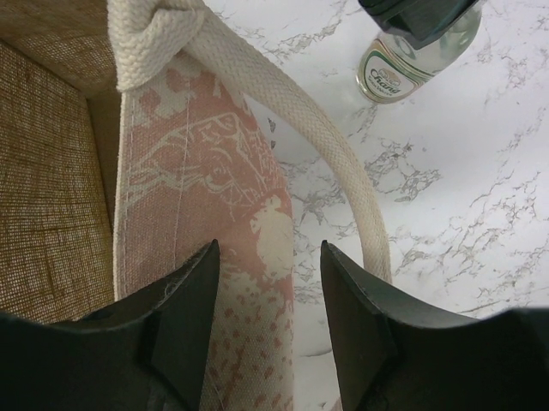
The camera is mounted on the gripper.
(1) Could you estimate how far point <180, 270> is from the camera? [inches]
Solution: Roughly 4.4 in.
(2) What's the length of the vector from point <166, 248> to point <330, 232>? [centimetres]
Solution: Somewhere around 24.4 cm.
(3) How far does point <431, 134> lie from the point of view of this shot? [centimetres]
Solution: The depth is 37.0 cm.
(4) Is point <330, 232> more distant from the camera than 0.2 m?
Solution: Yes
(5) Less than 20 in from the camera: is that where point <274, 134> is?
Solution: Yes
